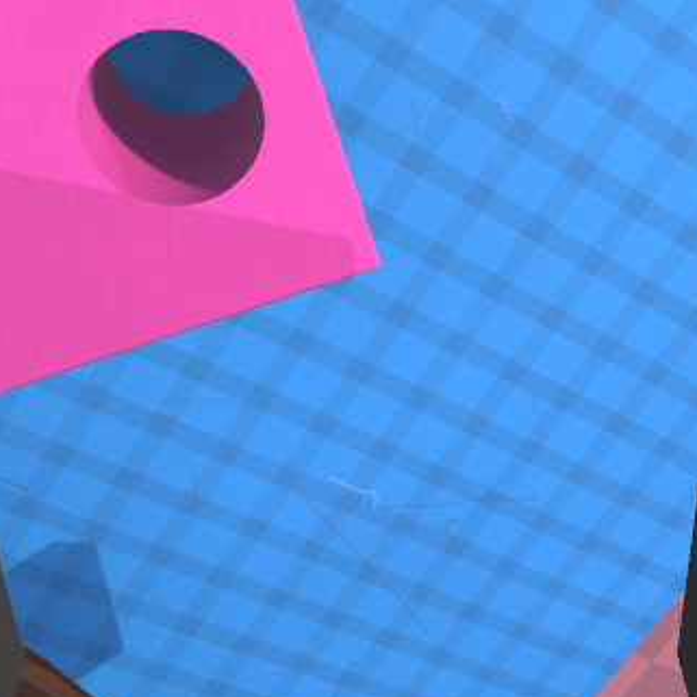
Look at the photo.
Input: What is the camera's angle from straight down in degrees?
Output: ~29 deg.
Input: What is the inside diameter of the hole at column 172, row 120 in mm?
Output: ~19 millimeters.
